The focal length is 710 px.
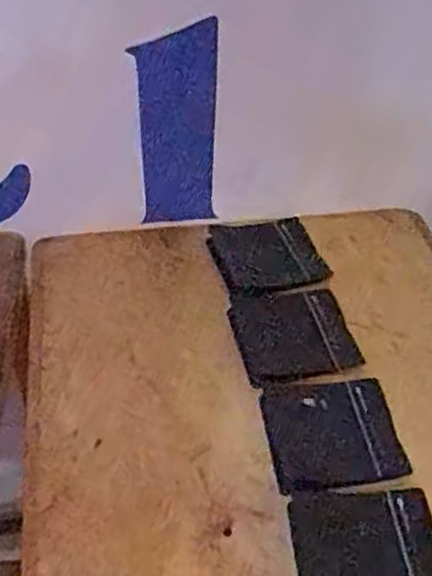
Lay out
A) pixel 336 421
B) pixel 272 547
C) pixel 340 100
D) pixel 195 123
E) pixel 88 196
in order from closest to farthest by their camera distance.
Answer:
pixel 272 547, pixel 336 421, pixel 195 123, pixel 88 196, pixel 340 100

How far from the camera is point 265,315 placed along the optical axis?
3.015 ft

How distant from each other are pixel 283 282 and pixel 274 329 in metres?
0.078

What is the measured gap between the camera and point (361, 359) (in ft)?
2.867

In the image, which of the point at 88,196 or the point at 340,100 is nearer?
the point at 88,196

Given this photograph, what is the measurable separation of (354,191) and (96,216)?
2.583 ft

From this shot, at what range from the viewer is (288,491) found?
0.739 m

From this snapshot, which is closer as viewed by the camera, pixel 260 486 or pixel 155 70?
pixel 260 486

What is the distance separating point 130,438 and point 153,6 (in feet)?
1.576

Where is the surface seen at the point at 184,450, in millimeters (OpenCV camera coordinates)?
(-34, 179, 770)

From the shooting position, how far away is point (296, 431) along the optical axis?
78.8 centimetres

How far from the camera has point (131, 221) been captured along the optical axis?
104.3cm

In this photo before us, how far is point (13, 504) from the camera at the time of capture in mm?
739

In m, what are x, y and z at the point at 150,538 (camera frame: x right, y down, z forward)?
(-0.065, 0.251, 0.698)

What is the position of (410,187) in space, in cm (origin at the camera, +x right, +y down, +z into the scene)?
(43.1, -22.2, 158.3)

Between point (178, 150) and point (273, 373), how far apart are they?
0.321 meters

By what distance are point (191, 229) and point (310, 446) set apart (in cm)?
39.8

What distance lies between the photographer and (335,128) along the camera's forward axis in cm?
144.3

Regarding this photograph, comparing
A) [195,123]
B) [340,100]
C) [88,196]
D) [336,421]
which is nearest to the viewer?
[336,421]

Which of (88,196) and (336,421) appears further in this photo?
(88,196)

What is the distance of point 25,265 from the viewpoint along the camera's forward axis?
3.257ft

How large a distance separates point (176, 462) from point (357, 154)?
0.972 metres

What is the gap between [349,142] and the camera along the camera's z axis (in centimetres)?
148.7
